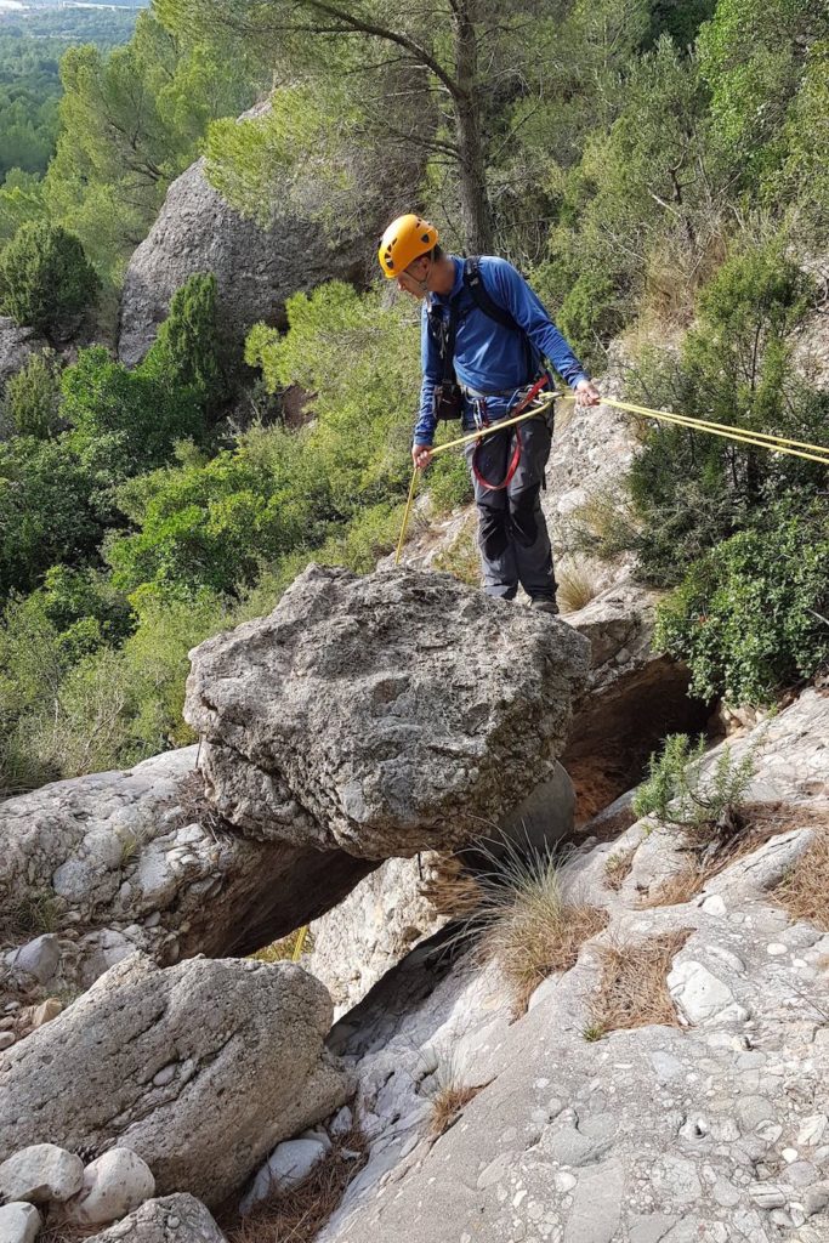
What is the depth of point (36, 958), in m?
3.611
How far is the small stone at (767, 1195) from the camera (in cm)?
218.0
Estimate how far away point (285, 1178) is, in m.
3.105
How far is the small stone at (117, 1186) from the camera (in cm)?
268.4
